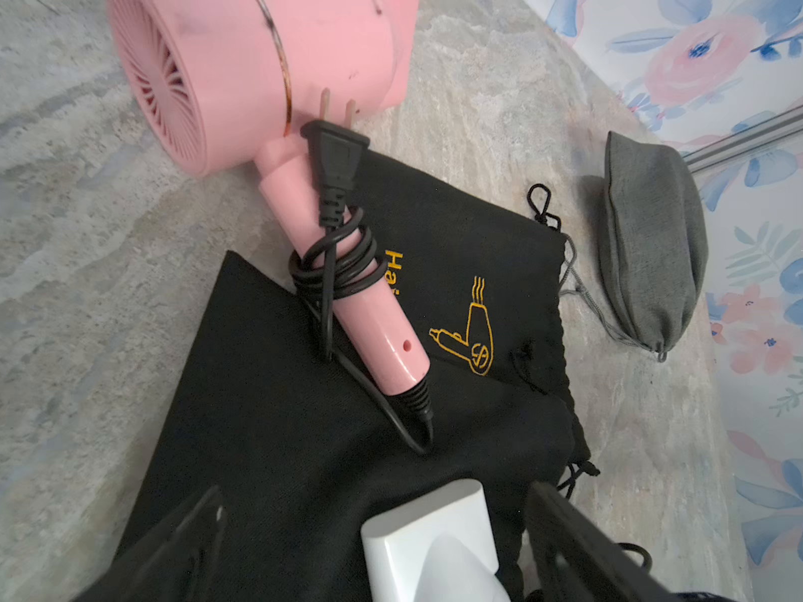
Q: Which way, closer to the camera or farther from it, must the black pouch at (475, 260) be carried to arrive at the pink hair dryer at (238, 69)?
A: Closer
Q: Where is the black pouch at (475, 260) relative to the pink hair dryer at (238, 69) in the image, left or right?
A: Right
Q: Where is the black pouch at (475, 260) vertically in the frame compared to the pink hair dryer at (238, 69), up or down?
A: Down
